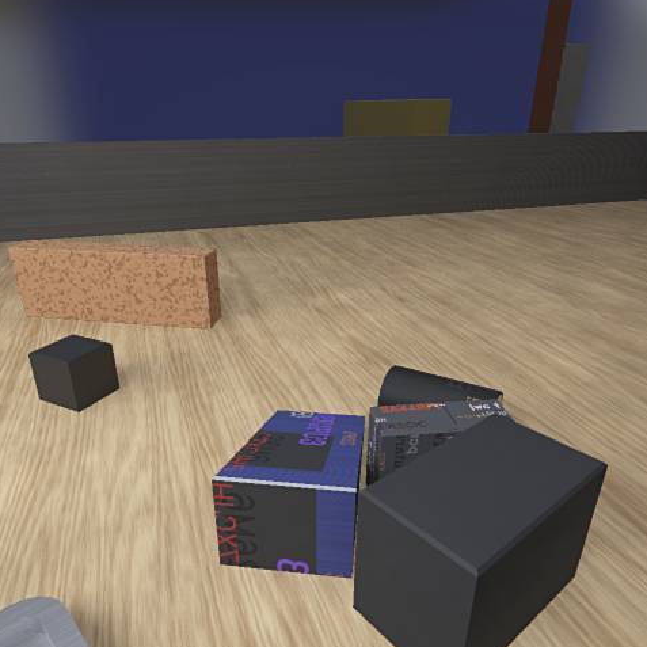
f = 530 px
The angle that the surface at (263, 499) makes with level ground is 90°.
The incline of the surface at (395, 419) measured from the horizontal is 0°.
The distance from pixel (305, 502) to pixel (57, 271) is 35 cm.
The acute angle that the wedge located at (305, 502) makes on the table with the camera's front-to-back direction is 6°.
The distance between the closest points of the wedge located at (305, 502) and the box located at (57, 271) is 15 cm.
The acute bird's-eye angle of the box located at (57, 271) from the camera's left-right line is 9°.
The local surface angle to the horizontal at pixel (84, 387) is 90°.
